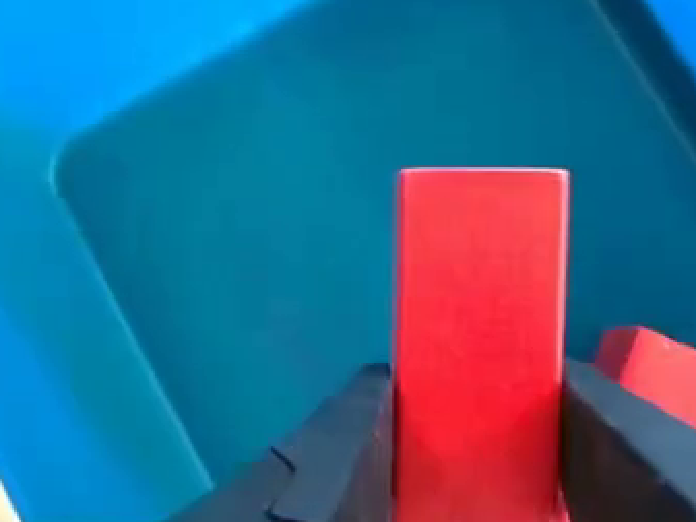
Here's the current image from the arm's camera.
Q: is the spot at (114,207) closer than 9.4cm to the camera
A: No.
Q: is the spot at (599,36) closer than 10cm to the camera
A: No.
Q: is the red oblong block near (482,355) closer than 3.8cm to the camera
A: No.
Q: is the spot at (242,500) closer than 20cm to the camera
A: Yes.
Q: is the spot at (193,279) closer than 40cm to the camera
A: Yes.
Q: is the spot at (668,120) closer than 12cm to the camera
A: No.
